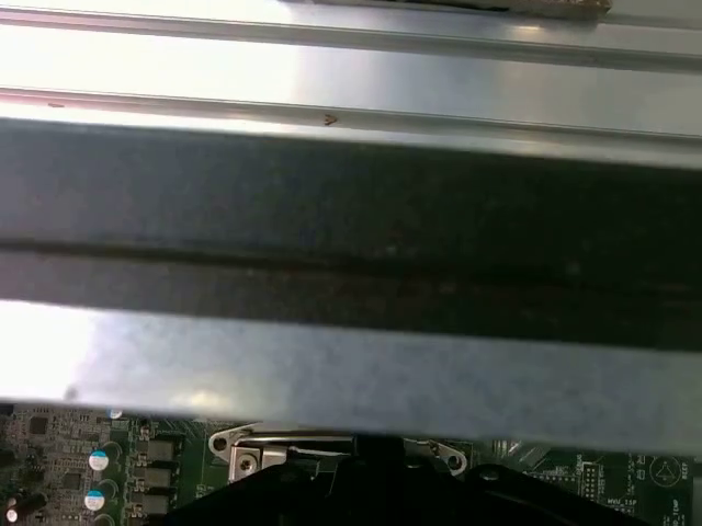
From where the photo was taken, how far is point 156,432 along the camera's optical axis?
0.174m

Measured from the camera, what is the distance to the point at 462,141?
209 millimetres

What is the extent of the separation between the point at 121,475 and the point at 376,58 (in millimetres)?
216

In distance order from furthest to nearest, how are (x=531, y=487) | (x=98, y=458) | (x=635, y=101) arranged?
(x=635, y=101), (x=98, y=458), (x=531, y=487)

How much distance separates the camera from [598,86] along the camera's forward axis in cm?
20.9

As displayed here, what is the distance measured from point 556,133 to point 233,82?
0.158 m

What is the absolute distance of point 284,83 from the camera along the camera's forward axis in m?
0.210

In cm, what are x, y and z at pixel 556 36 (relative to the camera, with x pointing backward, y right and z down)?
(-20.9, 10.1, -11.3)

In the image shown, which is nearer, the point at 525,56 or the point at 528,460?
the point at 528,460

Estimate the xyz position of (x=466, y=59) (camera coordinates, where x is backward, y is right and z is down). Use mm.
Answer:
(-210, 57, -101)

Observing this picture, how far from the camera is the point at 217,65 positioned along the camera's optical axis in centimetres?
21.0

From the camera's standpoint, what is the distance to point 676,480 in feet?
0.565

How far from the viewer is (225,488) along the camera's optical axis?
97 millimetres

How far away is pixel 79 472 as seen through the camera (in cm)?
17.3

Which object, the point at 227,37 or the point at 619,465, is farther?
the point at 227,37

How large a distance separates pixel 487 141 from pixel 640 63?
8.5cm

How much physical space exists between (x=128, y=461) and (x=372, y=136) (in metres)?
0.177
